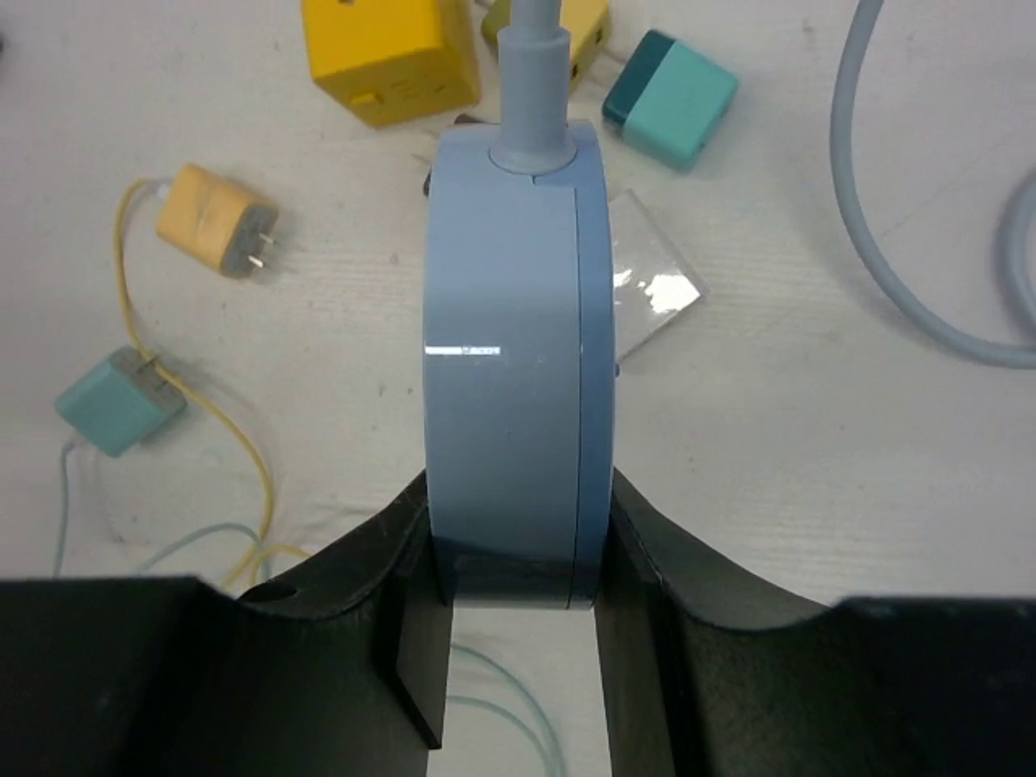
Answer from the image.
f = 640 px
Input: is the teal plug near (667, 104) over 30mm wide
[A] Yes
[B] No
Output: A
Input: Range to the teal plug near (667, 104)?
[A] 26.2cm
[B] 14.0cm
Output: A
